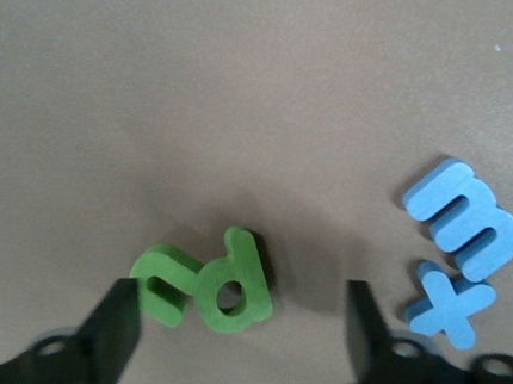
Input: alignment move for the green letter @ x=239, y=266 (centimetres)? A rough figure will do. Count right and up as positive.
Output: [+0, +2]
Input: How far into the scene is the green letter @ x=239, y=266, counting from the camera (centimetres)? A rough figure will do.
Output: 15
